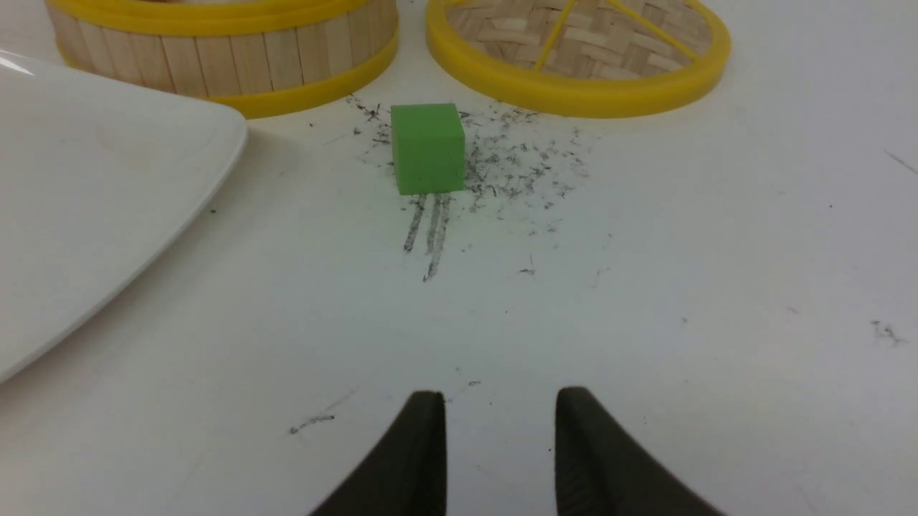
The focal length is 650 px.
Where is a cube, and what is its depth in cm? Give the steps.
Location: (428, 135)
Opposite edges: (426, 104), (431, 192)
Span in pixels = √((431 - 426)² + (192 - 104)²) = 88 px
Actual span ≈ 4.6 cm
Depth = focal length × actual span / span in pixels = 650 × 4.6 / 88 = 34.0 cm
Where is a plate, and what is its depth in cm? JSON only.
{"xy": [119, 151], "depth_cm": 35.2}
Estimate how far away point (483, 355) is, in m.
0.268
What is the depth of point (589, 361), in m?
0.268
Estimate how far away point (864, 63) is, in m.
0.483
